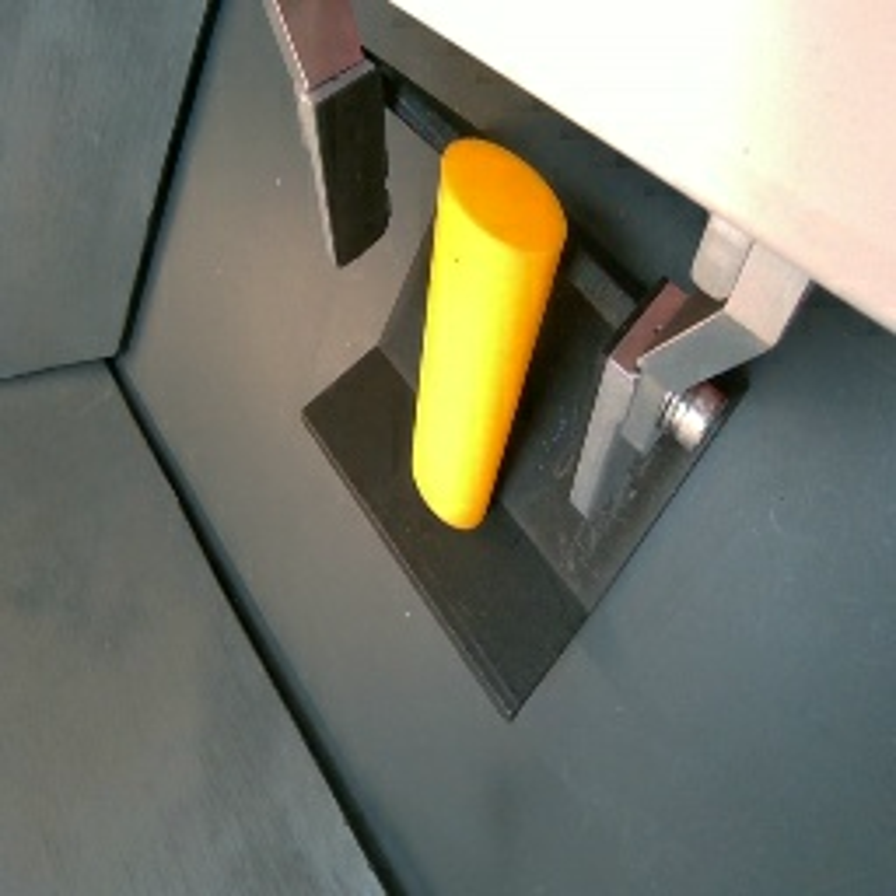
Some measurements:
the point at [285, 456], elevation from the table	0 inches
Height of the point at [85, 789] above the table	3 inches
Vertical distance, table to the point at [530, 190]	3 inches
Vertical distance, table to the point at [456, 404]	2 inches
